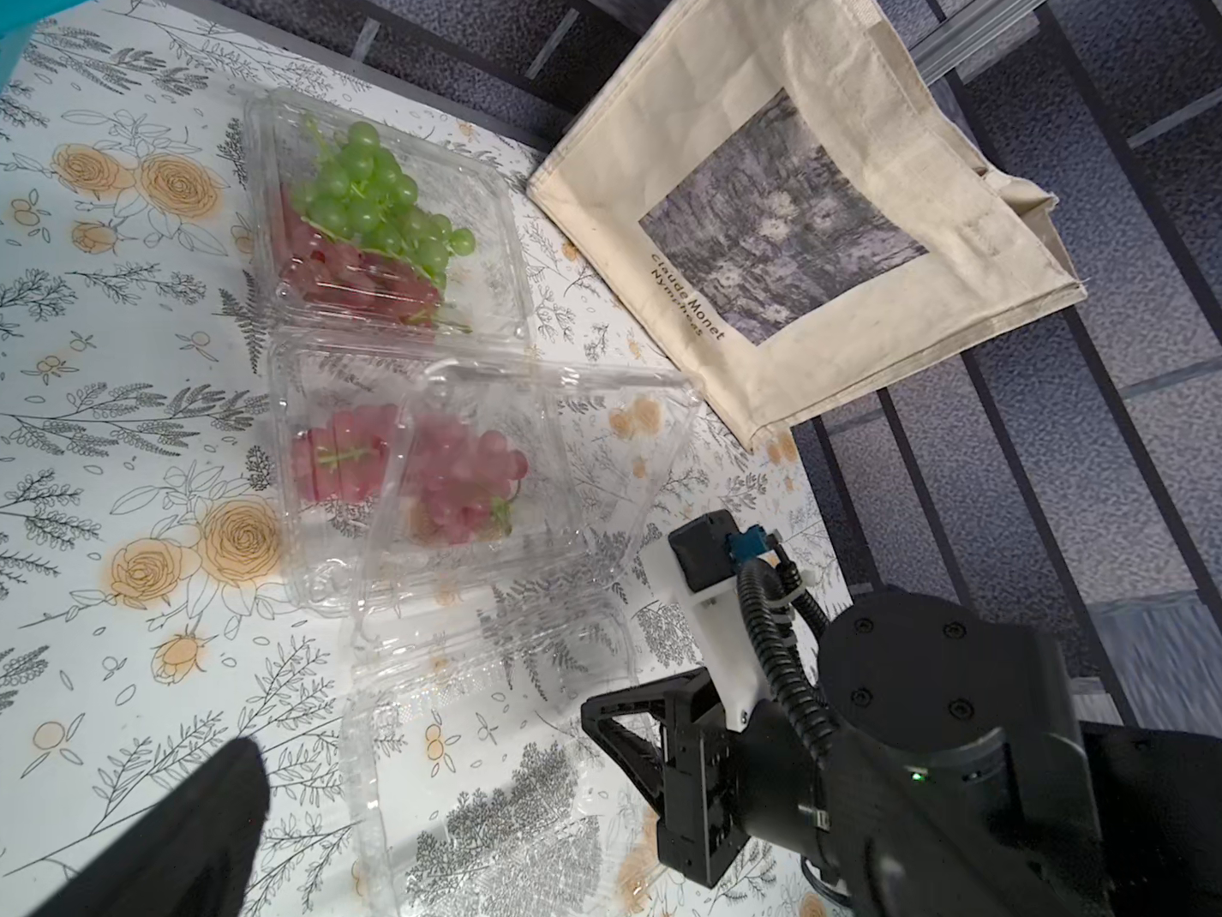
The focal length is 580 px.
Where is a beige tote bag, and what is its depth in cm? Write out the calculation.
Location: (796, 222)
Edge pixels: (653, 26), (928, 365)
Size in the image = √((928 - 653)² + (365 - 26)²) = 437 px
Actual size ≈ 34.6 cm
Depth = focal length × actual size / size in the image = 580 × 34.6 / 437 = 45.9 cm
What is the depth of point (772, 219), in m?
0.455
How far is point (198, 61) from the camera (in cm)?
36.5
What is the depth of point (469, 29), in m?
0.492
